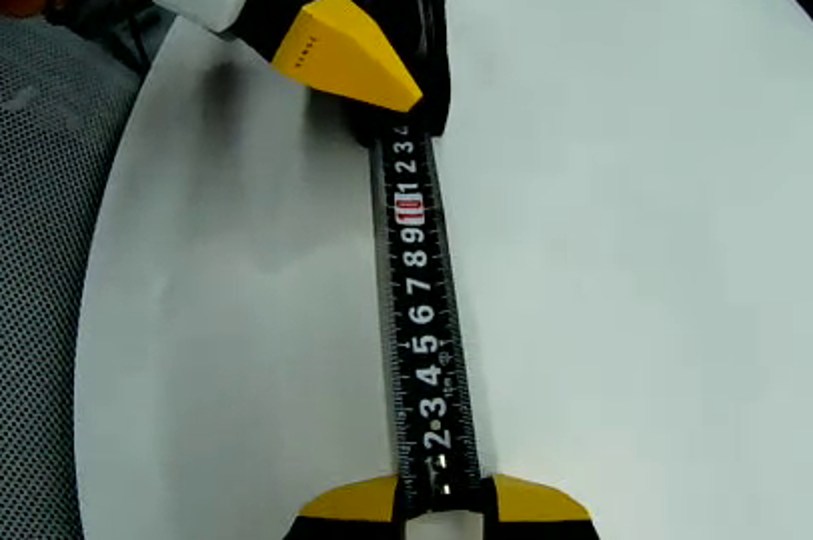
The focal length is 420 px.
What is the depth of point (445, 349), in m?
0.122
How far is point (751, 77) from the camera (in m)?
0.189
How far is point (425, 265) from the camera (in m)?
0.133
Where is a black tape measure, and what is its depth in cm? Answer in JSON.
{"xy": [437, 463], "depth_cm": 10.8}
